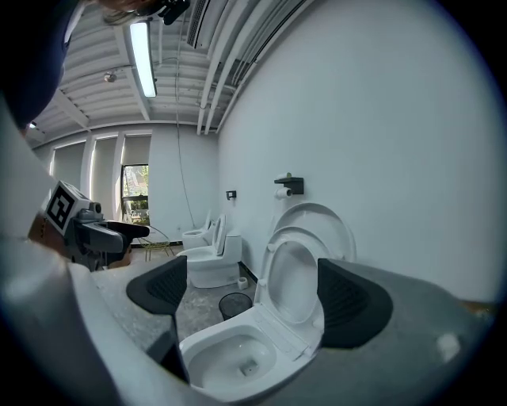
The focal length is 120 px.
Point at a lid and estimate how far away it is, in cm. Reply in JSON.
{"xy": [219, 235], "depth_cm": 127.3}
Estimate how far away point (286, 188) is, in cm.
67.9
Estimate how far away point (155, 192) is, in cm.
211.2
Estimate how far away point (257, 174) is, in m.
1.14
